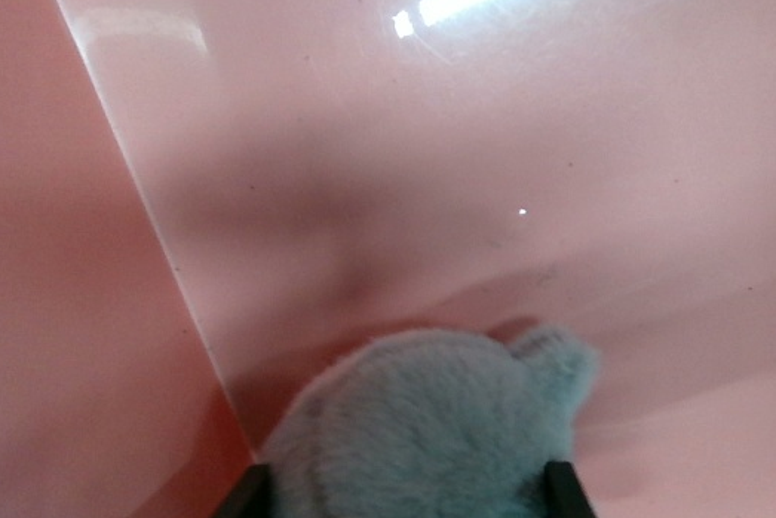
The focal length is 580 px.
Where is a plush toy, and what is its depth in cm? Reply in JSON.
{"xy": [407, 457], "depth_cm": 13.2}
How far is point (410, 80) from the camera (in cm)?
16.1
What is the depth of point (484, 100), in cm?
16.4
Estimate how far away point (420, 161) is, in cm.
16.9
